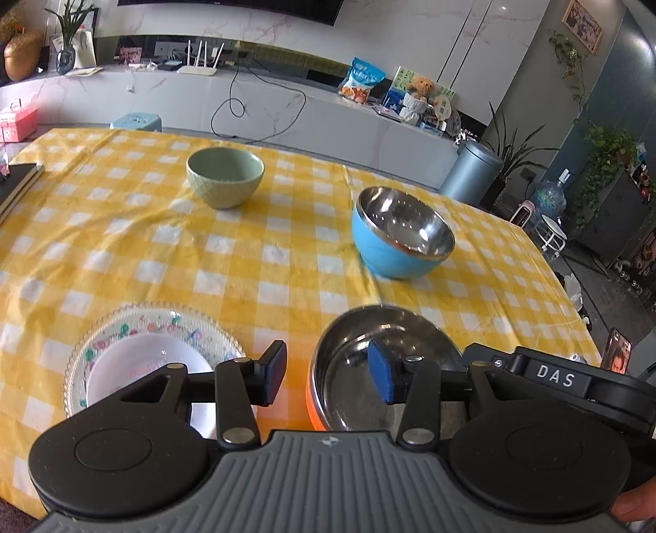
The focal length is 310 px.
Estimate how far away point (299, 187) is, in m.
0.45
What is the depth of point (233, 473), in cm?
4.7
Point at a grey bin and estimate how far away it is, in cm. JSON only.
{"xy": [477, 165], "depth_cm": 140.4}
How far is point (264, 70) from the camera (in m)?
1.38
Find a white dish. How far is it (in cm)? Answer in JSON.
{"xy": [137, 356], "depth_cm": 18.7}
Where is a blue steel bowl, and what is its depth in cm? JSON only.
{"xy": [383, 241], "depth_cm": 30.4}
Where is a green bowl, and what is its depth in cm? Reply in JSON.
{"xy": [224, 173], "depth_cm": 37.3}
